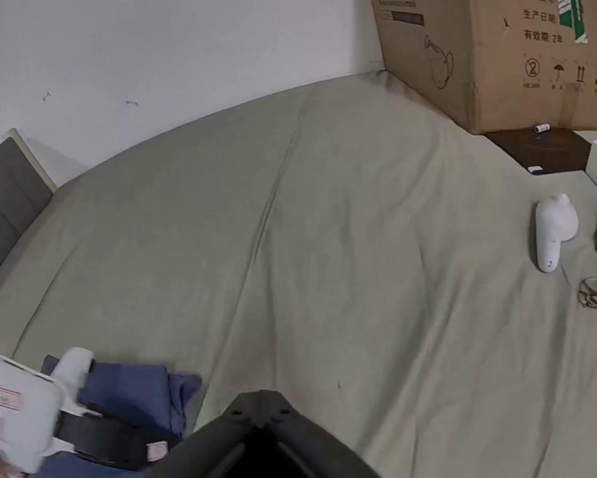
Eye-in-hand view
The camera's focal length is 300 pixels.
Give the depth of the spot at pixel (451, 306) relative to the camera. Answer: 0.290 m.
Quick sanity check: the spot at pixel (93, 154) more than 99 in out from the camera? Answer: No.
